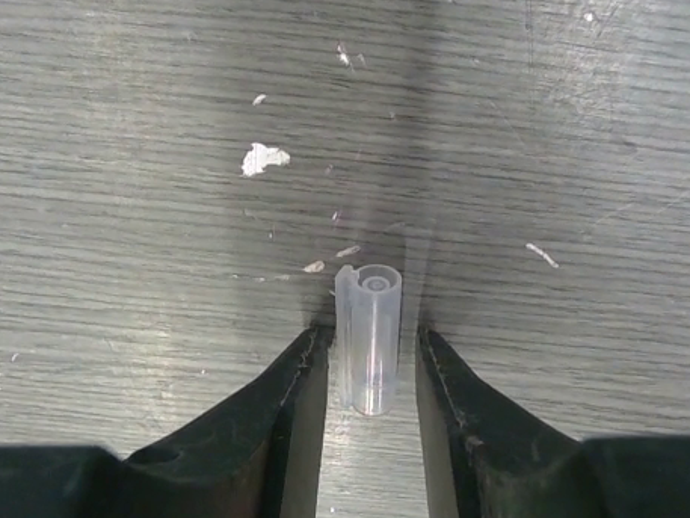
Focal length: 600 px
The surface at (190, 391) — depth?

Roughly 16.5 cm

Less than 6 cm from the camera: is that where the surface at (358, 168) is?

No

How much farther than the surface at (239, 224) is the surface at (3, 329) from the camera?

Roughly 2.4 cm

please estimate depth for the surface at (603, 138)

Roughly 11.5 cm

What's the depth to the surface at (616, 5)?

Roughly 10.2 cm

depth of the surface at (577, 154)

Roughly 11.8 cm

